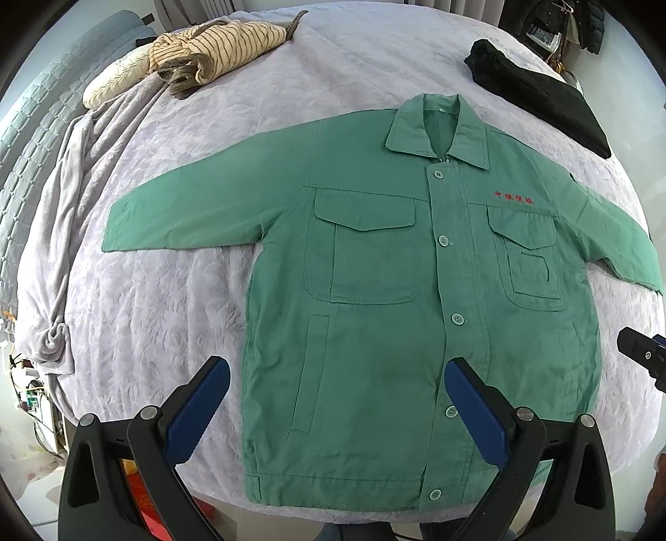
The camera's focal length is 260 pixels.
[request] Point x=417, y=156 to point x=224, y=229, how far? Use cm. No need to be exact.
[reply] The distance is about 31 centimetres.
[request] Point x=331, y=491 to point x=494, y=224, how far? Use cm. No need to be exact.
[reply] The distance is about 39 centimetres.
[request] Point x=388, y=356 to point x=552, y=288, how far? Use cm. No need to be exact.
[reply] The distance is about 25 centimetres.
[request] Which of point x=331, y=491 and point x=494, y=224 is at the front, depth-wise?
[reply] Pretty sure it's point x=331, y=491.
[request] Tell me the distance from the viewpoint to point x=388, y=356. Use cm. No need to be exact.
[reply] The camera is 26 centimetres from point x=388, y=356.
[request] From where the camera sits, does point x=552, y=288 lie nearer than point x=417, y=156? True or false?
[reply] True
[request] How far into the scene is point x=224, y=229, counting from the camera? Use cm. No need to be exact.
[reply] Estimated at 34 centimetres.
